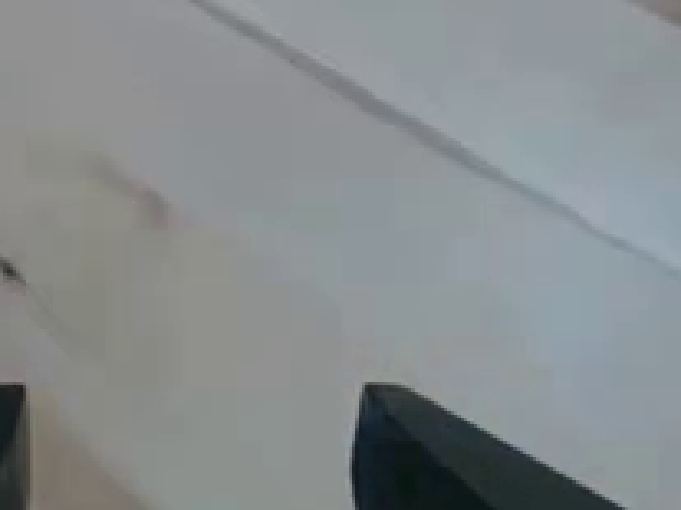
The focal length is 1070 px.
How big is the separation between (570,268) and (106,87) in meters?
0.108

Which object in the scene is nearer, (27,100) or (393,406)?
(393,406)

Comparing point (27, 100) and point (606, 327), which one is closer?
point (606, 327)

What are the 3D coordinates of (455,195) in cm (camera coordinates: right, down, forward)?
(2.2, -1.2, 22.4)

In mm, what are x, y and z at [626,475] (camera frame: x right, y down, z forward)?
(48, 39, 203)

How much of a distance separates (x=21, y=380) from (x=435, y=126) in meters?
0.102

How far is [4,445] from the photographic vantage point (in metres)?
0.085

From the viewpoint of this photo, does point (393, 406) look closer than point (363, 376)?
Yes

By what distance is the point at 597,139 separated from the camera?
0.737 feet

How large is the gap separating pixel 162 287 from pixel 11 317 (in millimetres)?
35

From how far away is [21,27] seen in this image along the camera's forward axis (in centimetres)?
25.0

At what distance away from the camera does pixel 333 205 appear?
22.6 centimetres

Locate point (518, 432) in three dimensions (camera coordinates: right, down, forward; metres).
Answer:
(0.031, 0.033, 0.207)

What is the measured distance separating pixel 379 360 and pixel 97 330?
0.195 feet

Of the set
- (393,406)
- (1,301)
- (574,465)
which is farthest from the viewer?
(1,301)

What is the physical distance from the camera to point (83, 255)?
0.229 meters

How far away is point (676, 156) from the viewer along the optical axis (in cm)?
22.2

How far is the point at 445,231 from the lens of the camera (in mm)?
222

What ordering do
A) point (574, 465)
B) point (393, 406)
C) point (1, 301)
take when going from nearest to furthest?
point (393, 406) → point (574, 465) → point (1, 301)

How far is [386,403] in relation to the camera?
10.3 cm

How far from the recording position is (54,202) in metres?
0.234

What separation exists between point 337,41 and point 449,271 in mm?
58

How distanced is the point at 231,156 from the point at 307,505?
76mm
